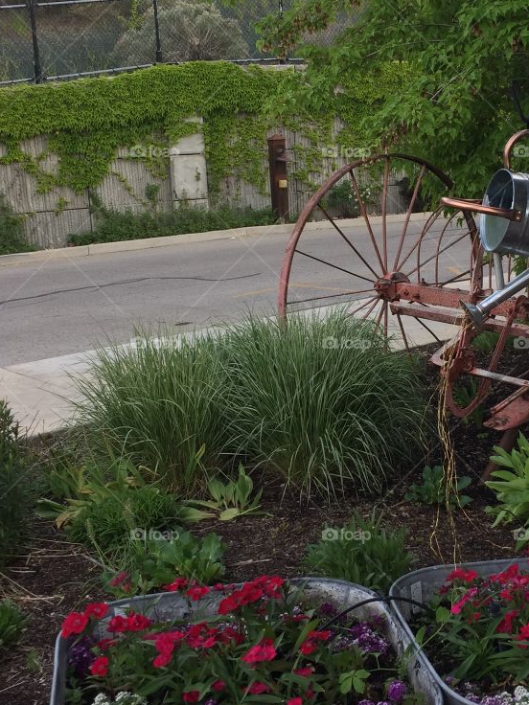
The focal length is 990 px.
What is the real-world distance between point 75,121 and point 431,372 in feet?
36.1

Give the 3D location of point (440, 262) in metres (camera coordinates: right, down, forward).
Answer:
(2.27, -1.15, 12.65)

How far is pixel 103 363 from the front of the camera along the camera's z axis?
4.77 m

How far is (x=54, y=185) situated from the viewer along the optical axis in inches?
606

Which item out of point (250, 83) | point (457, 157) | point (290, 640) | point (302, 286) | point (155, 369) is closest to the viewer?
point (290, 640)

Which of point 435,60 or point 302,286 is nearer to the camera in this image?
point 435,60

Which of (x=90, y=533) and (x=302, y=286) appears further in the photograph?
(x=302, y=286)

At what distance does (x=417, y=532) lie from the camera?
391 centimetres

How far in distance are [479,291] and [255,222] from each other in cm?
1187

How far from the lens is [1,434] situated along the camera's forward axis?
4056 millimetres

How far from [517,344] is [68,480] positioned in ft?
7.96

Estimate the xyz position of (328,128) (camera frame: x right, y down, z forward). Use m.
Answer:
(1.04, -3.65, 15.95)

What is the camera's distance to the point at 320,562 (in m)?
3.32

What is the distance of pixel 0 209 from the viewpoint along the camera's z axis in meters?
14.9

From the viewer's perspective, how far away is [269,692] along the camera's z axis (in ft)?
6.81

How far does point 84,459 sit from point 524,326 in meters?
2.54

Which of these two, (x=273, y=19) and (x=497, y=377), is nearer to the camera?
(x=497, y=377)

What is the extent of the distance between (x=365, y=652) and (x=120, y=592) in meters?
0.84

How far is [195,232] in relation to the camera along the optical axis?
16152mm

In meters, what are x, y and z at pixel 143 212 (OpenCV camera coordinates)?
(-1.97, -2.29, 16.18)

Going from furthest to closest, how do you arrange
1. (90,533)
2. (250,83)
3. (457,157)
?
(250,83) → (457,157) → (90,533)

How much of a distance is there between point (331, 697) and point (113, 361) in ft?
9.75

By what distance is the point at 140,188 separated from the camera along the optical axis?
53.6 feet
